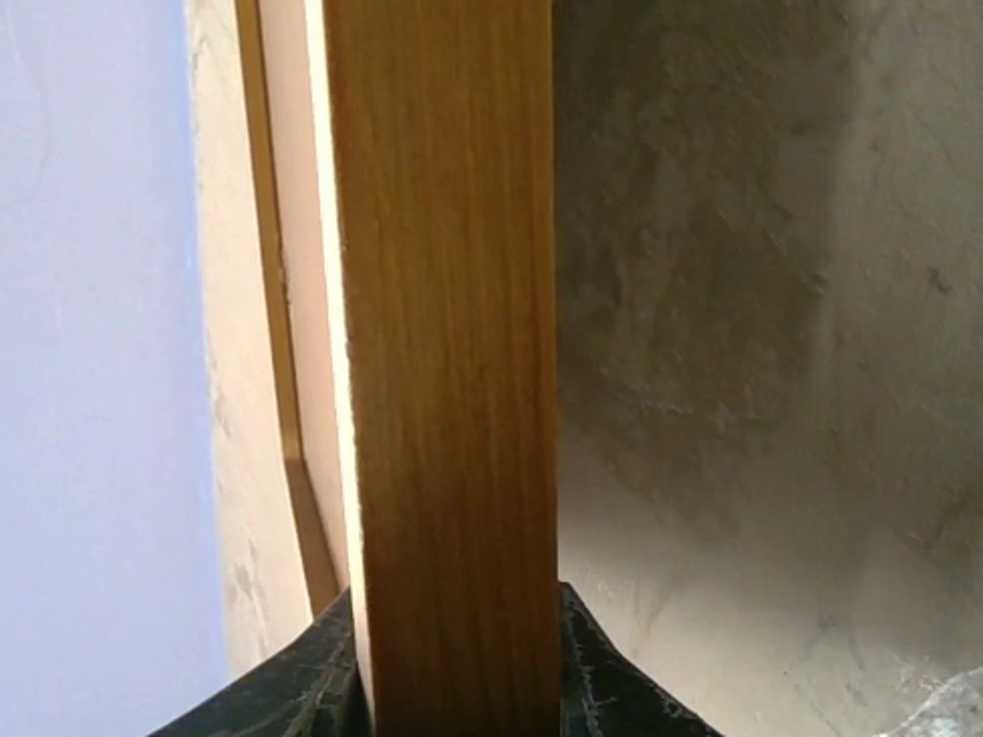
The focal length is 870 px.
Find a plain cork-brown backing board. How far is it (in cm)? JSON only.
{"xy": [436, 69], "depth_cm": 7.5}
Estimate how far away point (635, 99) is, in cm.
18.9
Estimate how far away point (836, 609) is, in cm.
16.7
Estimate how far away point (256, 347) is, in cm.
49.0
